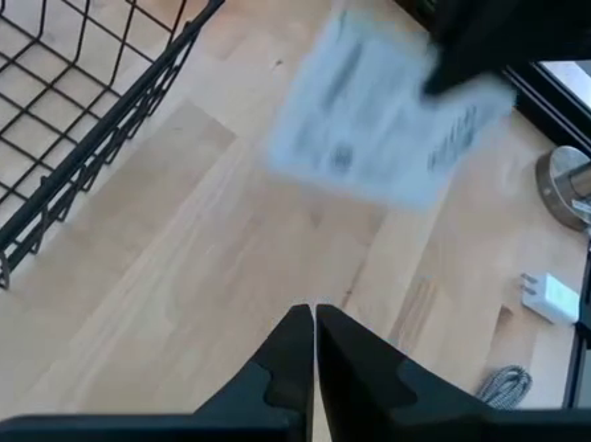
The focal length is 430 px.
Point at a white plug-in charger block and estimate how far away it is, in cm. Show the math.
Location: (549, 297)
Endpoints: (539, 314), (560, 282)
Size in the image = sqrt((560 - 539)**2 + (314 - 282)**2) = 38 px
Actual size ~ 3.6 cm
Depth = focal length * actual size / size in the image = 430 * 3.6 / 38 = 40.7 cm
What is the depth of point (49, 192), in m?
0.151
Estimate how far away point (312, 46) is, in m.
0.404
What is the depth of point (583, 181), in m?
0.463
